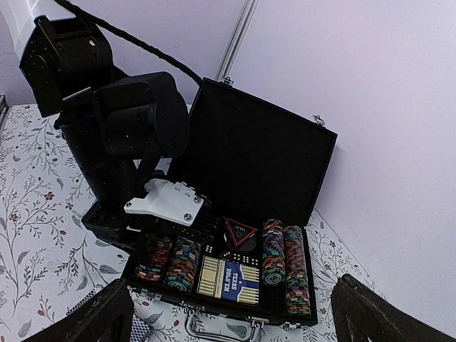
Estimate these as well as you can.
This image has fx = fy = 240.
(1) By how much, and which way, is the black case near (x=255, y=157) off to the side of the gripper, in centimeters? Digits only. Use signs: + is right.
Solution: +5.0
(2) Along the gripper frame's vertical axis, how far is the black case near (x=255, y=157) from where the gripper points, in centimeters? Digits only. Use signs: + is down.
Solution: +8.9
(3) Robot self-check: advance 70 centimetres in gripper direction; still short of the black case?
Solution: No
